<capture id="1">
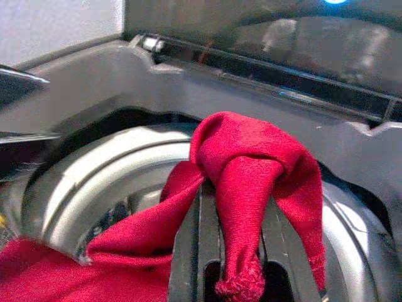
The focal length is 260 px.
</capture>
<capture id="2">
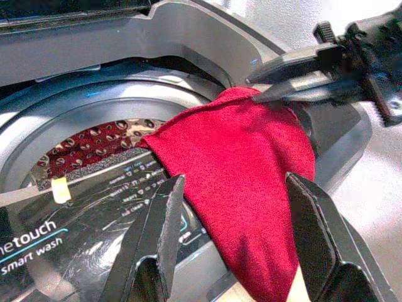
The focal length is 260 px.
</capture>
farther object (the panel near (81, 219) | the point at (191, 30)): The point at (191, 30)
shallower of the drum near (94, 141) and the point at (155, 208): The point at (155, 208)
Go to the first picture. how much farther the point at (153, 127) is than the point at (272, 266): 14.2 inches
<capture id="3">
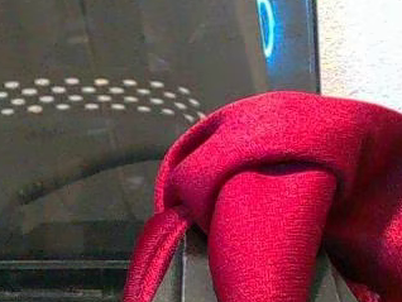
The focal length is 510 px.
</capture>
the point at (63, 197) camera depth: 16.0 inches
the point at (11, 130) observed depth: 15.9 inches
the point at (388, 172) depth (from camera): 3.7 inches
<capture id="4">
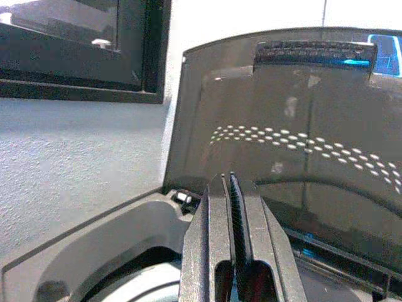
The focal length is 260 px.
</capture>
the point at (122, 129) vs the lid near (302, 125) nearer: The lid near (302, 125)
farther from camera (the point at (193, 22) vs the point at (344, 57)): The point at (193, 22)
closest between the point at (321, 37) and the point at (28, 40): The point at (321, 37)
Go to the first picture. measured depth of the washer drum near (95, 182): 14.6 inches
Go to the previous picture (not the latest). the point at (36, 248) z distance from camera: 16.5 inches
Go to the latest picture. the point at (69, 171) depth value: 19.9 inches
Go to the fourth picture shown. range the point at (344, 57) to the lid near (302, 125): 4.0 inches
